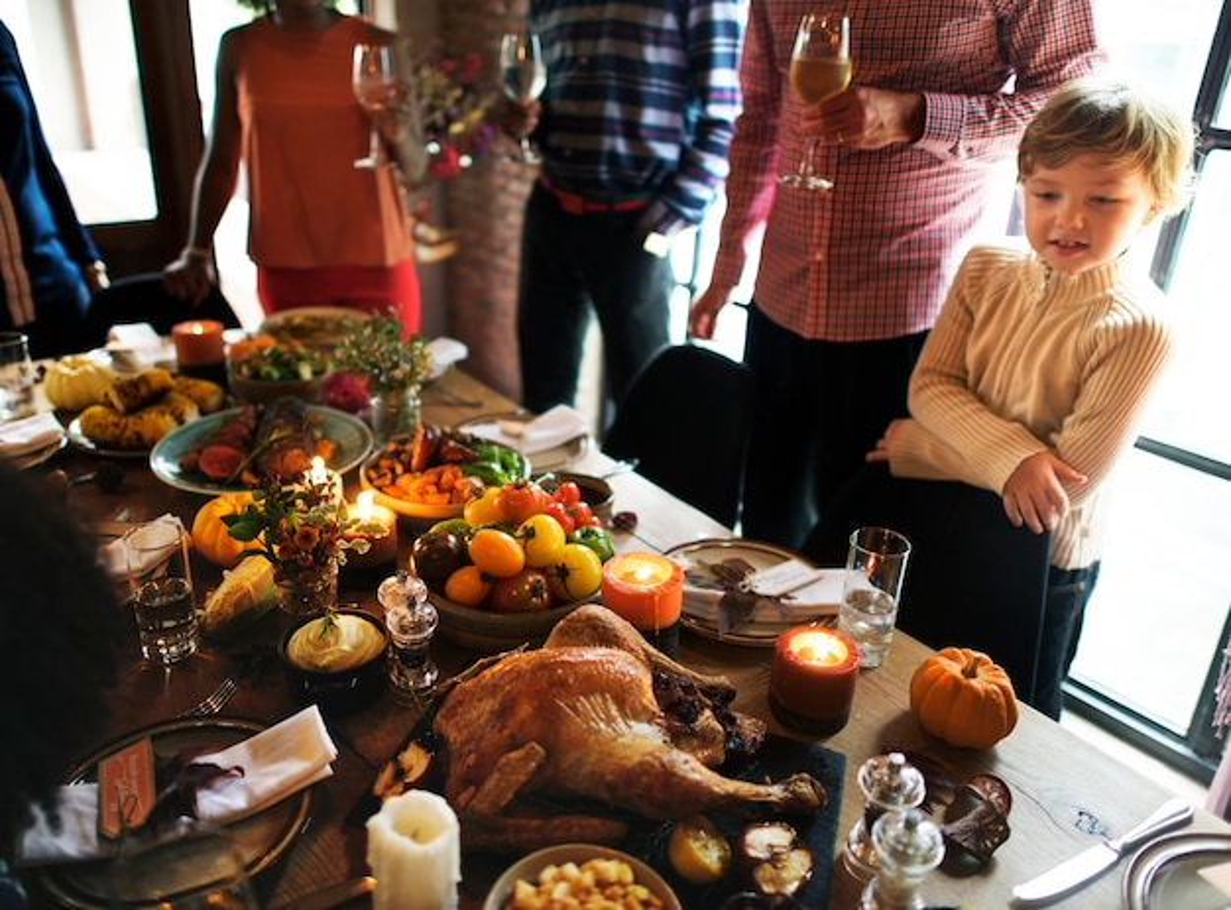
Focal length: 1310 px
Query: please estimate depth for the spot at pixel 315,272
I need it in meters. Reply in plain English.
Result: From the lens, the spot at pixel 315,272 is about 2.511 m away.
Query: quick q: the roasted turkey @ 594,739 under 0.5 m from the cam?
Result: no
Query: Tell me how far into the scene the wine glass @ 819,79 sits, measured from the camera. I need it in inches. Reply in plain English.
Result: The camera sees the wine glass @ 819,79 at a depth of 69.0 in.
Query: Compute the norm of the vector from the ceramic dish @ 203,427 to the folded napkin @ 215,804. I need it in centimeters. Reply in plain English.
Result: Taking depth into account, the ceramic dish @ 203,427 and the folded napkin @ 215,804 are 74.9 cm apart.
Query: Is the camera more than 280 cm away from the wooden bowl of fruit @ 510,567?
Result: no
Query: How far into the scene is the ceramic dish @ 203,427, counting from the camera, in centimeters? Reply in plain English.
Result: Seen from the camera, the ceramic dish @ 203,427 lies at a depth of 181.2 cm.
